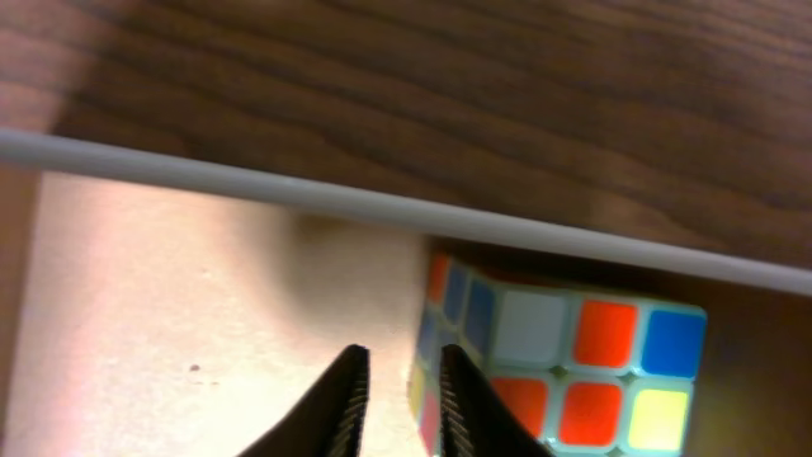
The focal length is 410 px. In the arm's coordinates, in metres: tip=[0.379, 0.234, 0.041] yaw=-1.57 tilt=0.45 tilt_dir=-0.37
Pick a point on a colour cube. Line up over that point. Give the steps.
Colour cube: at (585, 353)
Where the gripper would land: (377, 324)
Error right in the picture ≈ 0.043 m
Error up in the picture ≈ 0.006 m, after correcting for the viewing angle (in raw pixels, the point is below the landing spot)
Picture right, in the arm's axes = (cos(yaw), sin(yaw)) = (cos(-1.57), sin(-1.57)) = (0.001, -1.000)
Picture up, in the arm's axes = (-sin(yaw), cos(yaw)) = (1.000, 0.001)
Move = error right * picture right + error up * picture up = 0.043 * (0.001, -1.000) + 0.006 * (1.000, 0.001) = (0.006, -0.043) m
Goal = tip + move = (0.379, 0.234) + (0.006, -0.043) = (0.385, 0.191) m
Distance to move = sqrt(0.006^2 + (-0.043)^2) = 0.043 m
Already lined up (within 0.02 m)? 0.043 >= 0.02, so no
